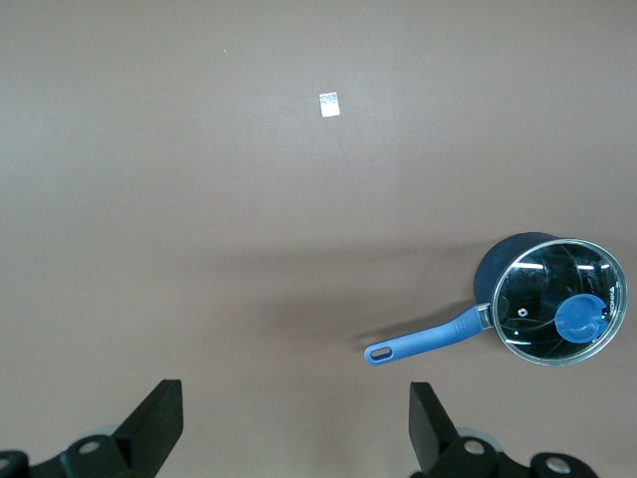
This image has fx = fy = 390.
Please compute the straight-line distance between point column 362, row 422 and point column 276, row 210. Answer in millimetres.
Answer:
367
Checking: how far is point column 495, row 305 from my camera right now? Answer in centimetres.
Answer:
49.1
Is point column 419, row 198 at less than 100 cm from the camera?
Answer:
yep
